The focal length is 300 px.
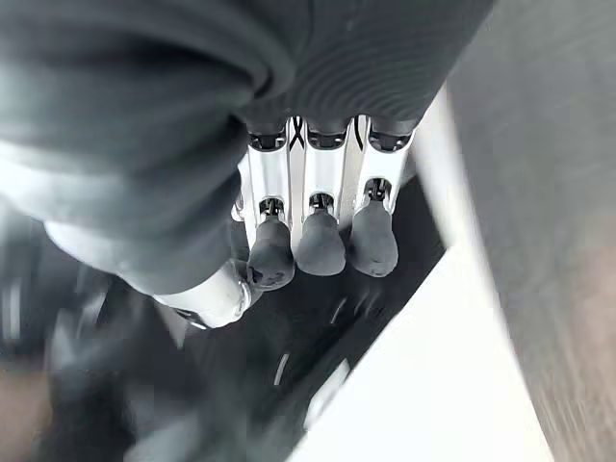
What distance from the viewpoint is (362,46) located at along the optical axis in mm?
61

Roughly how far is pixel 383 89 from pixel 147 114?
56 mm

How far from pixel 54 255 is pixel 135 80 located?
15.7 cm

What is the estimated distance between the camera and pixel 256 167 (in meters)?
0.11

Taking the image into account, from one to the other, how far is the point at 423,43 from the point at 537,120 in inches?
26.54

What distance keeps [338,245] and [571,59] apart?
668mm

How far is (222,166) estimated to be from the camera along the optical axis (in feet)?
0.20

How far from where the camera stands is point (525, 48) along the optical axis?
0.52 metres

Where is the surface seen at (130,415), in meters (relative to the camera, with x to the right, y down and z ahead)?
(-0.081, 0.082, 0.152)

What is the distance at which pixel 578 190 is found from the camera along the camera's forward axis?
0.55 meters

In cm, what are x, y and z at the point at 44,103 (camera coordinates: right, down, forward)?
(-3.4, -2.0, 4.1)

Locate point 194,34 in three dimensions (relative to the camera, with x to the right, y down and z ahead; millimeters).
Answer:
(-15, -33, 45)

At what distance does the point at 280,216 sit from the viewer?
0.432ft

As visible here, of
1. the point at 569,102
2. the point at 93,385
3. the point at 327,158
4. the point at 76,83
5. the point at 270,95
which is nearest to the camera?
the point at 76,83

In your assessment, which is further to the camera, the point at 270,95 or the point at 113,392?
the point at 113,392

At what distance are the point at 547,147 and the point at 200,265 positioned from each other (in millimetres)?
714

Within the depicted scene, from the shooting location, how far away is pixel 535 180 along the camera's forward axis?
56.8 centimetres

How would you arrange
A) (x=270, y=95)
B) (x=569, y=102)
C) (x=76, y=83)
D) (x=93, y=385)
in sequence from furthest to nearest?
(x=569, y=102) → (x=93, y=385) → (x=270, y=95) → (x=76, y=83)

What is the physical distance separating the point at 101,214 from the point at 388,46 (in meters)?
0.07

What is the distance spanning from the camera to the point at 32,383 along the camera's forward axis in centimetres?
14.0

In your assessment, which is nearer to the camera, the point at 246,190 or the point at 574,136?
the point at 246,190

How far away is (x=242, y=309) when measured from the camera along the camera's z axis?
0.356 feet

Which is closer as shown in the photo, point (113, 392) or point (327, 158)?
point (327, 158)
